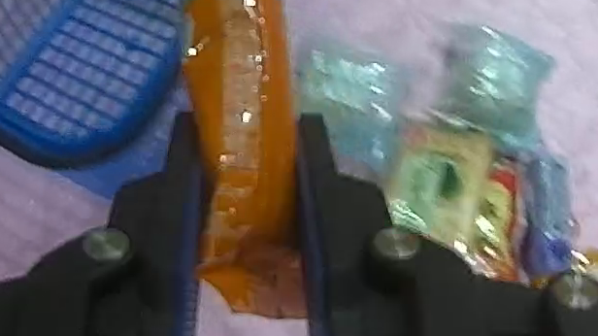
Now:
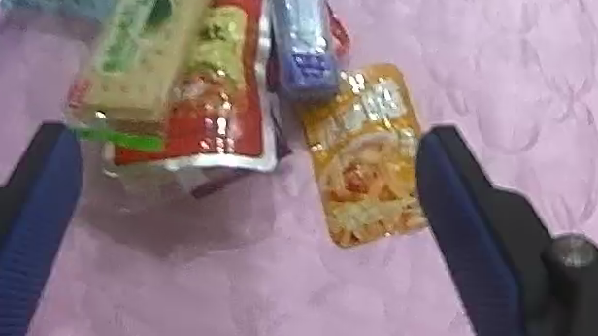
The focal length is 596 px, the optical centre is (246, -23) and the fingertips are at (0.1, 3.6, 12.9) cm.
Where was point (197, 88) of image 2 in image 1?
[476, 260]
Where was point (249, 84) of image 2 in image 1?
[513, 260]
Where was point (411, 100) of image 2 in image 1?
out of view
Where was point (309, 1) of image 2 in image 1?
[563, 192]
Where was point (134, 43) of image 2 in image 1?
[428, 209]
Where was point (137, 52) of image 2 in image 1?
[433, 220]
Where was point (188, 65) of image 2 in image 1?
[472, 238]
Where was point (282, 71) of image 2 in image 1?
[534, 251]
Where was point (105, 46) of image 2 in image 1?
[399, 204]
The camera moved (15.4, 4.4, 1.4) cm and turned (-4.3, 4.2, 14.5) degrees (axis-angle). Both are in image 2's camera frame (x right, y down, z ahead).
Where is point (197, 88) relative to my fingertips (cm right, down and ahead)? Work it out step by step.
Match in image 1: (476, 260)
Lens distortion: too large to triangulate
Depth ≈ 27.2 cm
Right of the camera = (x - centre x) * depth / focal length = (197 - 246) * 27.2 / 596 = -2.2 cm
Down from the camera = (y - centre y) * depth / focal length = (88 - (-23)) * 27.2 / 596 = 5.1 cm
Offset = (right, down, depth) - fingertips = (-2.2, 5.1, 27.2) - (0.1, 3.6, 12.9) = (-2.3, 1.5, 14.3) cm
Between the fingers? no
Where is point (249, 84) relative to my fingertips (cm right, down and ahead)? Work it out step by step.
Match in image 1: (513, 260)
Lens distortion: too large to triangulate
Depth ≈ 28.3 cm
Right of the camera = (x - centre x) * depth / focal length = (249 - 246) * 28.3 / 596 = 0.1 cm
Down from the camera = (y - centre y) * depth / focal length = (84 - (-23)) * 28.3 / 596 = 5.1 cm
Offset = (right, down, depth) - fingertips = (0.1, 5.1, 28.3) - (0.1, 3.6, 12.9) = (0.0, 1.5, 15.4) cm
Between the fingers? no
